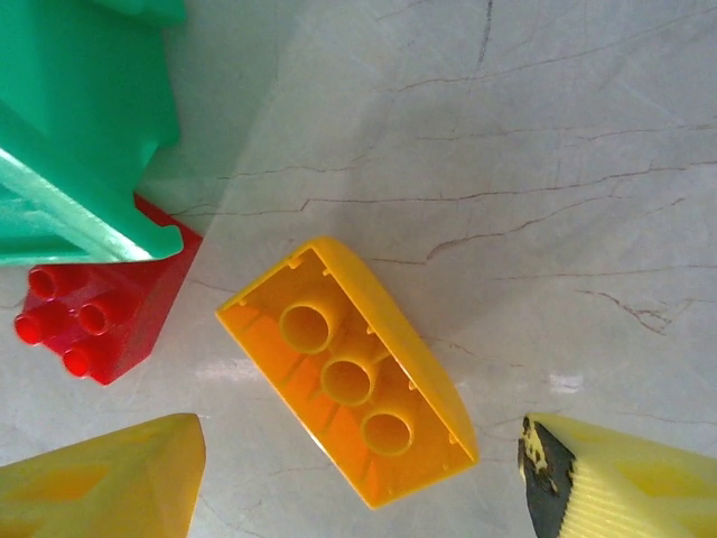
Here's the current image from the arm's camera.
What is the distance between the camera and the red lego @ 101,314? Along the camera's viewing axis, the red lego @ 101,314 is 11.5 centimetres out.
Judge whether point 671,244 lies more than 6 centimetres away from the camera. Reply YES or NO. YES
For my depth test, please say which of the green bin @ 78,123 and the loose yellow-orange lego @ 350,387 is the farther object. Of the green bin @ 78,123 and the loose yellow-orange lego @ 350,387, the more remote from the camera is the loose yellow-orange lego.
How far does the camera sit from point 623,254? Point 623,254 sits 10.2 centimetres from the camera.
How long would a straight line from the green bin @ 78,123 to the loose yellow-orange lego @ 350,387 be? The green bin @ 78,123 and the loose yellow-orange lego @ 350,387 are 7.7 centimetres apart.
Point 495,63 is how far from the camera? By my estimate, point 495,63 is 9.6 centimetres from the camera.
